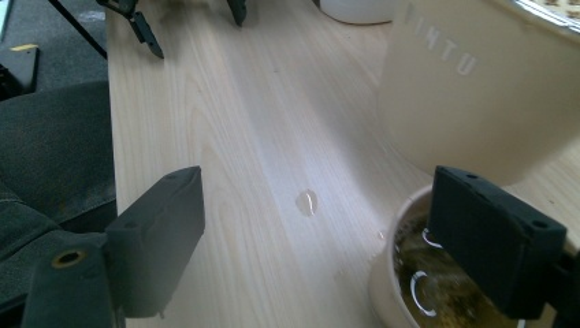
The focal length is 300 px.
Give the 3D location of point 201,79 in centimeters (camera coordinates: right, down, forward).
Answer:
(-8.1, -7.7, 27.4)

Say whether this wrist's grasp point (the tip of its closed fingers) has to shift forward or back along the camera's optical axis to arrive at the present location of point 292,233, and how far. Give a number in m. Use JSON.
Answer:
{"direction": "forward", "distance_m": 0.089}

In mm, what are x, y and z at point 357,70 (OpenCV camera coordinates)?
(63, -86, 274)

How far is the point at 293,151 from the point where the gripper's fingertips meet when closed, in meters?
0.12

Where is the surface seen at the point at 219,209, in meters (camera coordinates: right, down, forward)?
(-0.050, 0.033, 0.211)

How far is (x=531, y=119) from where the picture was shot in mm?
149

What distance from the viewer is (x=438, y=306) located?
129 mm

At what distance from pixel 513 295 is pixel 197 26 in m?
0.34

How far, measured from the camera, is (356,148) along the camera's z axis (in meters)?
0.23

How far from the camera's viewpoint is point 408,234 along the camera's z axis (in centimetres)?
14.1

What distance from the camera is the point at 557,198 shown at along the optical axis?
0.683 ft

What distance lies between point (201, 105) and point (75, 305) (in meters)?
0.22

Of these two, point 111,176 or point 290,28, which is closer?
point 290,28

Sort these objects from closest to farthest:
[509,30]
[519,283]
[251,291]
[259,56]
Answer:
1. [519,283]
2. [509,30]
3. [251,291]
4. [259,56]

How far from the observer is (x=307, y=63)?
11.05 inches

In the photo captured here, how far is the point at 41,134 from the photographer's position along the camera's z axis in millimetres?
328

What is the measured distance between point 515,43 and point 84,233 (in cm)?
42.5

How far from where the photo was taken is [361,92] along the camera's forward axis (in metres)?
0.26

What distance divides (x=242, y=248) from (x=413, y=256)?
0.351ft

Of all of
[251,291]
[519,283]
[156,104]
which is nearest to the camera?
[519,283]

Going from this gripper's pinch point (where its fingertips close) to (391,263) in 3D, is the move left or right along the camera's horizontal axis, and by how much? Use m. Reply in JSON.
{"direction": "right", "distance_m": 0.030}

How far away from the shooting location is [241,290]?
0.605 feet

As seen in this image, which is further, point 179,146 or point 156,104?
point 156,104

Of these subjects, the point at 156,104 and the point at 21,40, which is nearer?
the point at 156,104

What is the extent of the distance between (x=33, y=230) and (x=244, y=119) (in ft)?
0.83

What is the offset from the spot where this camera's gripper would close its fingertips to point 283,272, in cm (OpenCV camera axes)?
(-1.2, 6.3, 7.7)

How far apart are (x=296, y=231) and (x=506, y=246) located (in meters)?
0.15
